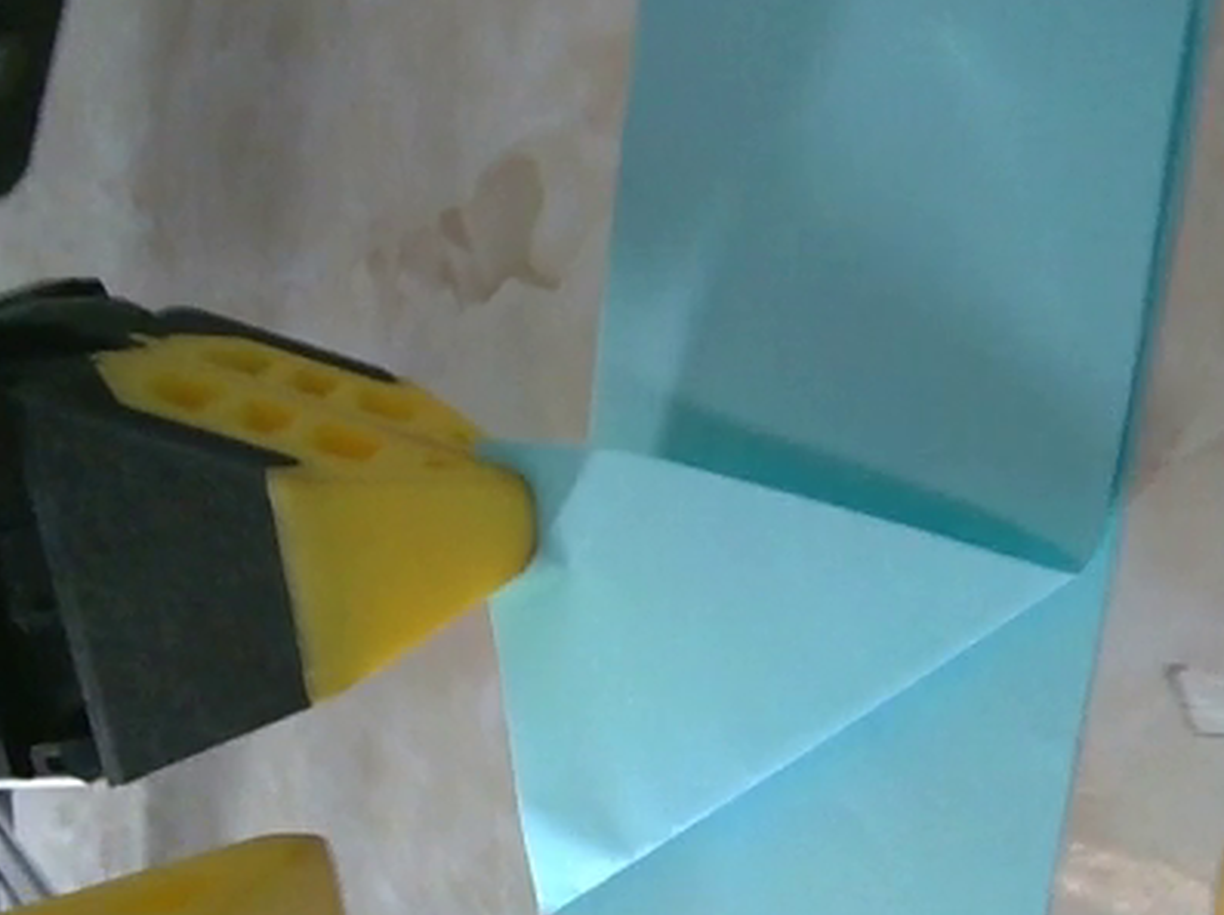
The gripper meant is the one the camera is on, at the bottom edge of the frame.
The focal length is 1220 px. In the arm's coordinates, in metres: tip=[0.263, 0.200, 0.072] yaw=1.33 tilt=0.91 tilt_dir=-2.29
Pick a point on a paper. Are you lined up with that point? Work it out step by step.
Paper: at (803, 623)
Spot straight below the gripper: (1195, 727)
Gap right in the image ≈ -0.059 m
Gap up in the image ≈ 0.002 m
Image right, in the arm's axes = (cos(yaw), sin(yaw)) = (cos(1.33), sin(1.33)) = (0.238, 0.971)
Image up, in the arm's axes = (-sin(yaw), cos(yaw)) = (-0.971, 0.238)
Move = gap right × image right + gap up × image up = -0.059 × (0.238, 0.971) + 0.002 × (-0.971, 0.238) = (-0.016, -0.057) m
New position = tip + move = (0.263, 0.200) + (-0.016, -0.057) = (0.247, 0.143) m
Distance to move = √((-0.016)² + (-0.057)²) = 0.059 m
Lined up (within 0.02 m)? 0.059 ≥ 0.02, so no
